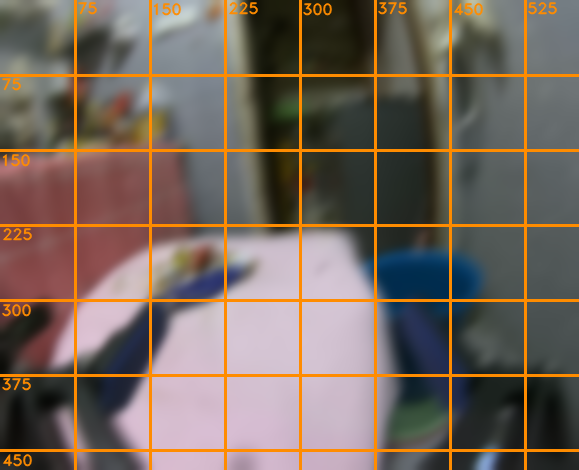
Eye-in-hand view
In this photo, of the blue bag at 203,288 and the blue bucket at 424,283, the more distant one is the blue bucket.
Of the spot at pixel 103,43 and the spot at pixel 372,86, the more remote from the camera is the spot at pixel 372,86.
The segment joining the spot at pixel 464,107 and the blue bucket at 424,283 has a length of 68 centimetres.
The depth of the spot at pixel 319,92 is 195 centimetres.
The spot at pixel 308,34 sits 175 centimetres from the camera.
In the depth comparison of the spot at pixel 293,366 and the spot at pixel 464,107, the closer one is the spot at pixel 293,366.
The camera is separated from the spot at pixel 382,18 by 137 centimetres.
